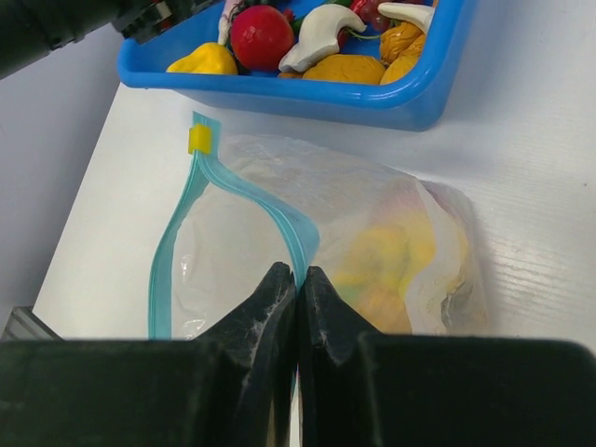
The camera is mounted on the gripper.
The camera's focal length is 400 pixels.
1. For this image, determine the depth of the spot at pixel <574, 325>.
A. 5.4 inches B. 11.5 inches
B
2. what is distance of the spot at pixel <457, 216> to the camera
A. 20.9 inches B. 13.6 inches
B
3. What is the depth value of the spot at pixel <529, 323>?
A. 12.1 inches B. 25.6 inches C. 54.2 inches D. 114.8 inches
A
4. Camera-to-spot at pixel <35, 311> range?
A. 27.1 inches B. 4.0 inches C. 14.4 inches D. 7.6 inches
A
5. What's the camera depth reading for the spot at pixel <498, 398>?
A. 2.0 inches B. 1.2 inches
B
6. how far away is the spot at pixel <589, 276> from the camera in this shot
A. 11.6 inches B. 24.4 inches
A
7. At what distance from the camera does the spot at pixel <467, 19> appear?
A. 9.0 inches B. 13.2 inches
B
